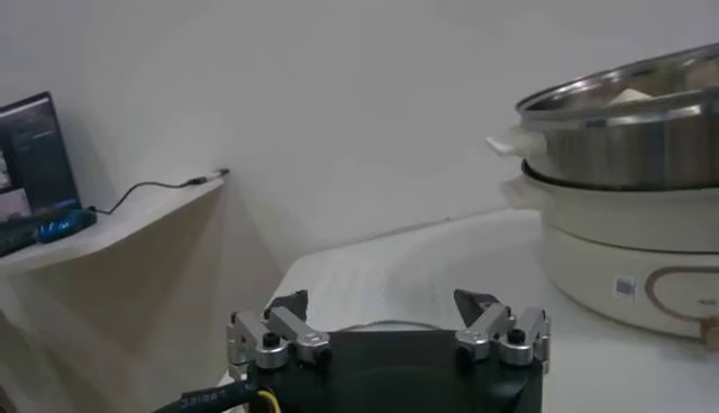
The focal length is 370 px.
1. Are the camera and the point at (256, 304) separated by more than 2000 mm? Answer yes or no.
no
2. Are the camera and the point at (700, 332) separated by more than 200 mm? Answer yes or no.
yes
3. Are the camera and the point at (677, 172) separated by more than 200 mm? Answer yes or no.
yes
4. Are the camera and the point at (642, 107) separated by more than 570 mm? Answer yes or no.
no
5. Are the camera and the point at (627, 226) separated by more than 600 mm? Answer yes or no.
no
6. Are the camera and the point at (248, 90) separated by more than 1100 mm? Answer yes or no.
no
